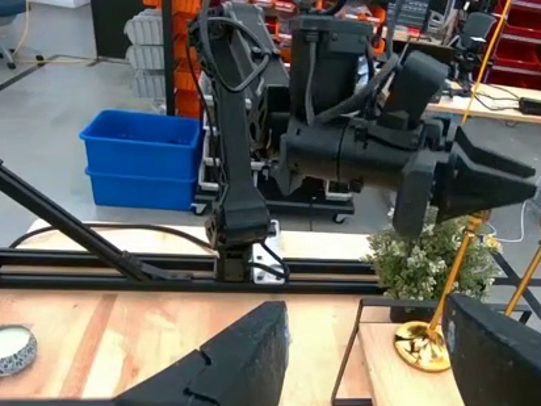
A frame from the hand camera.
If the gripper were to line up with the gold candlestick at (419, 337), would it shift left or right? right
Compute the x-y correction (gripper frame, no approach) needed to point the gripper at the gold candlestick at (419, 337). right: 3.6 in, then down: 8.0 in
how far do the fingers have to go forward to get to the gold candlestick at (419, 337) 11.8 in
